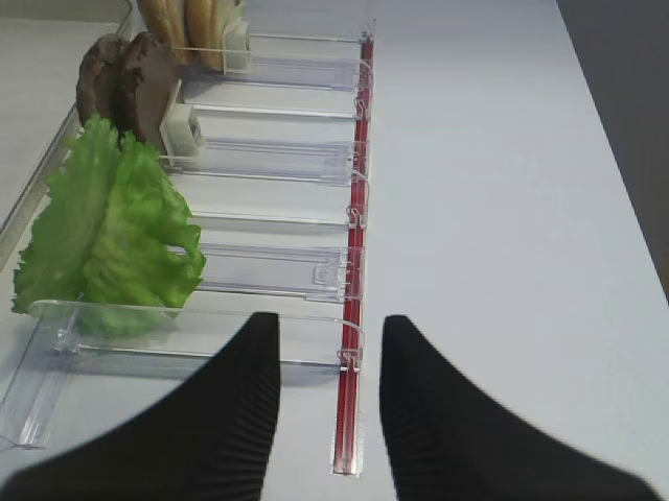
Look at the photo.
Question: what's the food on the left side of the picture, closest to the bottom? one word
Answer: lettuce

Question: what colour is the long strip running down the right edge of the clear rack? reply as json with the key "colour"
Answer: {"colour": "red"}

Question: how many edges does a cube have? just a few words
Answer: twelve edges

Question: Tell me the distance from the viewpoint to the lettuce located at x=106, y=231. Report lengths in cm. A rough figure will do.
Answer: Looking through the camera, the lettuce located at x=106, y=231 is about 22 cm away.

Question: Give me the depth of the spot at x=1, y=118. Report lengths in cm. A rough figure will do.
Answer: Looking through the camera, the spot at x=1, y=118 is about 35 cm away.

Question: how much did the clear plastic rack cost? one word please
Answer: unknown

